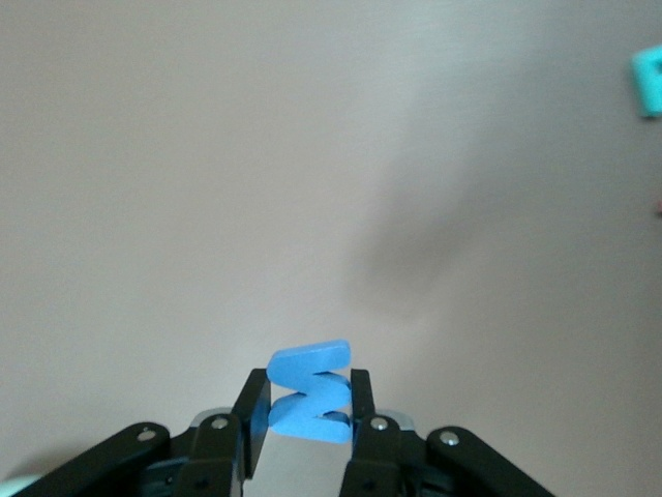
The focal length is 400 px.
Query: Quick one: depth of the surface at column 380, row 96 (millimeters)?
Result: The surface at column 380, row 96 lies at roughly 248 millimeters from the camera.
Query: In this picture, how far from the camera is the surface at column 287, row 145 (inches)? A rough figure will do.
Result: From the lens, the surface at column 287, row 145 is about 10 inches away.
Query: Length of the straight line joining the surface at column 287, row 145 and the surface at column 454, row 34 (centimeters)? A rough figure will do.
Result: The estimated distance from the surface at column 454, row 34 to the surface at column 287, row 145 is 12 centimeters.
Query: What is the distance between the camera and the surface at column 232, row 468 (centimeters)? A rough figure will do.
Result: The distance from the camera to the surface at column 232, row 468 is 9 centimeters.
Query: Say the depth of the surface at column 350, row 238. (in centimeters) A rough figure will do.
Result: The surface at column 350, row 238 sits 25 centimeters from the camera.
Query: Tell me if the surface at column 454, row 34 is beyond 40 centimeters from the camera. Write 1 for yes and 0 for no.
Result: 0
